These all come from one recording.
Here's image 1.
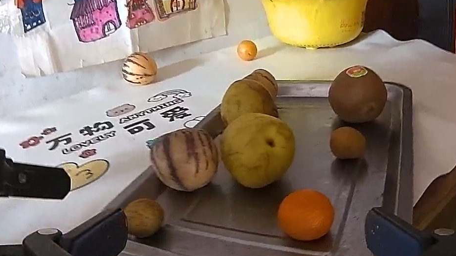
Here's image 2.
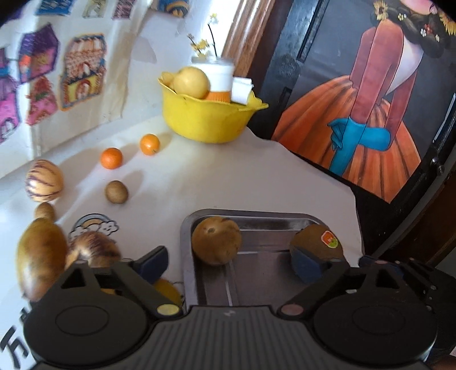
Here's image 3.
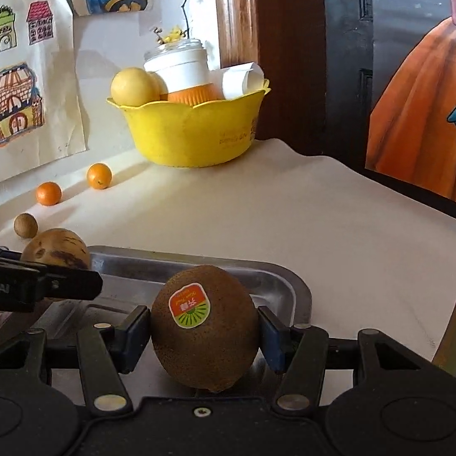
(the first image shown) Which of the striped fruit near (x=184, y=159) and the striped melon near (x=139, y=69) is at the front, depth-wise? The striped fruit
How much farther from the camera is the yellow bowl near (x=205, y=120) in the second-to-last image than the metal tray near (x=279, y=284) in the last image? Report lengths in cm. 13.4 centimetres
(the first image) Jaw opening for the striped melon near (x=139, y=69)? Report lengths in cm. 5.4 centimetres
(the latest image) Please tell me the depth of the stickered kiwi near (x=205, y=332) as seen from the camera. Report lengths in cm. 11.5 centimetres
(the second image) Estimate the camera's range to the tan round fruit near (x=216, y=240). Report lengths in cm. 18.9 centimetres
